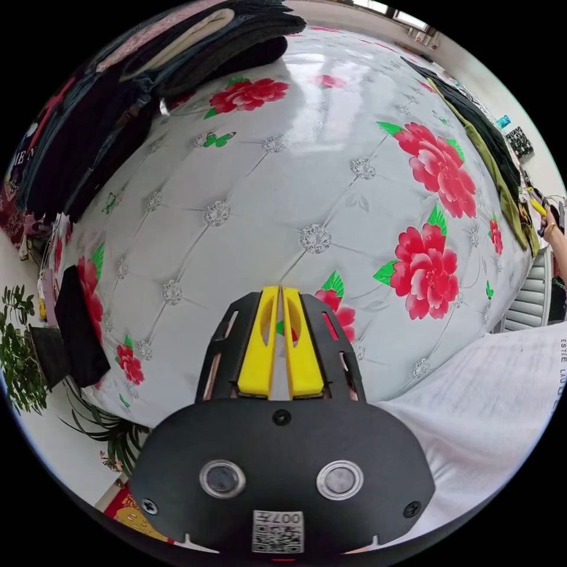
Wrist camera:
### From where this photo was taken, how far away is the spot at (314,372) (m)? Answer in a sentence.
From the lens, the spot at (314,372) is about 0.066 m away.

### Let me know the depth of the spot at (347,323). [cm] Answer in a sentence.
The camera is separated from the spot at (347,323) by 16.2 cm.

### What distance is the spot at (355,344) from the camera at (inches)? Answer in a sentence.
The spot at (355,344) is at a depth of 6.3 in.

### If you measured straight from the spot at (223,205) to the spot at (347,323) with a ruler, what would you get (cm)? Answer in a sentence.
The real-world distance between the spot at (223,205) and the spot at (347,323) is approximately 18.3 cm.

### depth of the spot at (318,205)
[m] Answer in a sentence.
The distance between the lens and the spot at (318,205) is 0.158 m.

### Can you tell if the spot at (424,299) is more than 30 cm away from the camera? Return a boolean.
False

